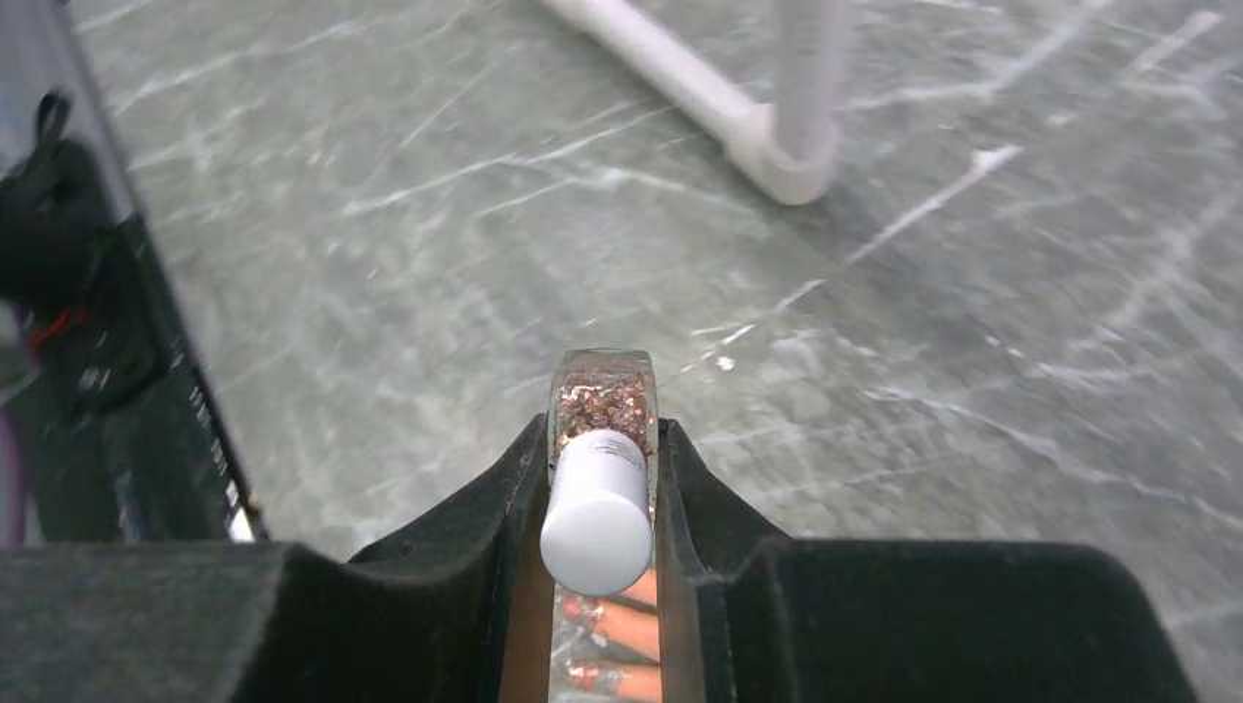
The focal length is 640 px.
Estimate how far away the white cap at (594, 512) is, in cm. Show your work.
Physical span: about 1.4 cm
Edge pixels: (547, 512), (648, 512)
Apparent span = 648 - 547 = 101 px
Depth = focal length * physical span / apparent span = 640 * 1.4 / 101 = 8.9 cm
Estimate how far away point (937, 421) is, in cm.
28.6
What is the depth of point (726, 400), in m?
0.308
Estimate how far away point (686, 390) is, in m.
0.313
